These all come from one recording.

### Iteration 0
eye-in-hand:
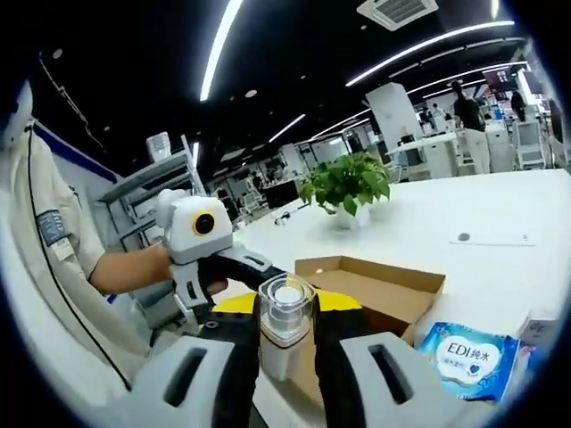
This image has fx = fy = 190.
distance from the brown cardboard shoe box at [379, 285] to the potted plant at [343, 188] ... 395 mm
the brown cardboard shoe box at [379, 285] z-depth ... 341 mm
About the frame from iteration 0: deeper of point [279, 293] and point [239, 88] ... point [239, 88]

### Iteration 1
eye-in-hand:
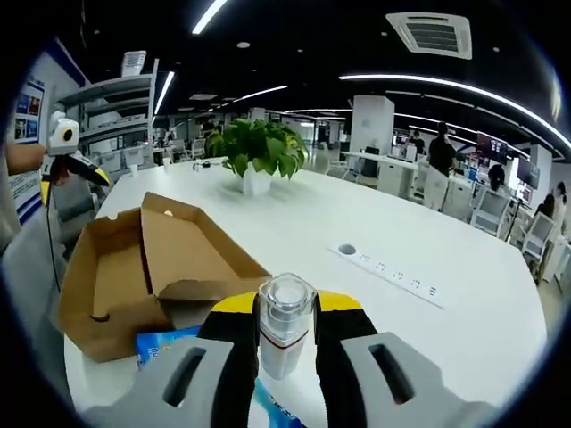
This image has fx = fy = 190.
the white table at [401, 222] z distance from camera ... 520 mm
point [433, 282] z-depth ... 270 mm
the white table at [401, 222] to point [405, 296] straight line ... 331 mm

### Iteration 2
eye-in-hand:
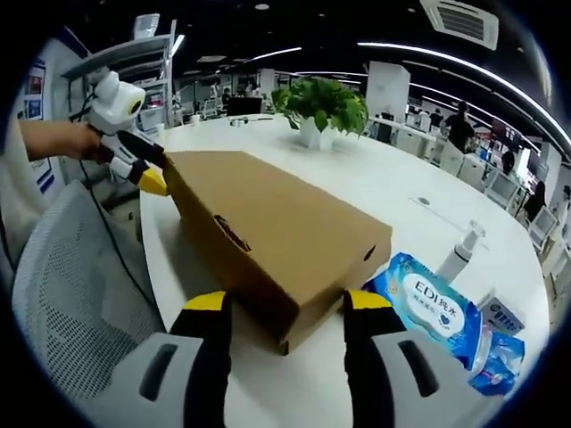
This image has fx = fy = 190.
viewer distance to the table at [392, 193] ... 439 mm
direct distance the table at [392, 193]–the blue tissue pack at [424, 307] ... 359 mm
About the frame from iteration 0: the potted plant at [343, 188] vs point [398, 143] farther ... point [398, 143]
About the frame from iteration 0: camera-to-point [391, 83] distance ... 3897 mm
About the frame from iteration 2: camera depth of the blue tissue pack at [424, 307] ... 141 mm
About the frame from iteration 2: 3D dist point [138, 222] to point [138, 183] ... 1643 mm
